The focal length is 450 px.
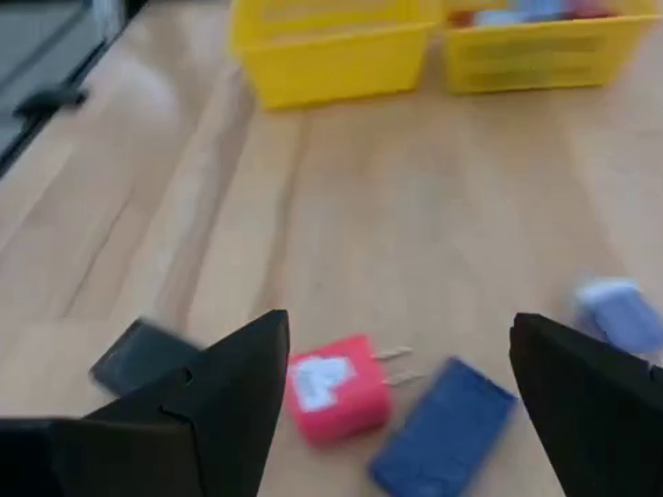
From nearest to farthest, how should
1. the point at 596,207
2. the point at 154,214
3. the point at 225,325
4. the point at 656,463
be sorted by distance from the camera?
1. the point at 656,463
2. the point at 225,325
3. the point at 596,207
4. the point at 154,214

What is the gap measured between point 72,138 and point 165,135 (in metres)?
0.081

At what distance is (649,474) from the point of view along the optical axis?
59 millimetres

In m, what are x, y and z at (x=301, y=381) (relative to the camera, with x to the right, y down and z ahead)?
(-0.011, 0.052, 0.175)

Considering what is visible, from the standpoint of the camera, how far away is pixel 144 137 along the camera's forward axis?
1.192 feet

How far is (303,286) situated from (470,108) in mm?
198

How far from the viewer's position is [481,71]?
327 mm

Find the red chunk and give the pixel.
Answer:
[336,390]

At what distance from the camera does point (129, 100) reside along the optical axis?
0.406 meters

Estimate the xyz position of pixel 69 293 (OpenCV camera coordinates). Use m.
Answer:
(-0.151, 0.026, 0.266)

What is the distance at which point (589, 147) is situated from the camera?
293mm

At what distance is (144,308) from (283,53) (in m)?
0.197

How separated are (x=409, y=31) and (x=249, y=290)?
0.211 meters

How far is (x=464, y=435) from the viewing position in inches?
6.64

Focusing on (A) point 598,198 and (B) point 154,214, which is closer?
(A) point 598,198

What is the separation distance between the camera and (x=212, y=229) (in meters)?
0.286

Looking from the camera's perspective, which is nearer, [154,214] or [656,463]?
[656,463]

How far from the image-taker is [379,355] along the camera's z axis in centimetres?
21.5
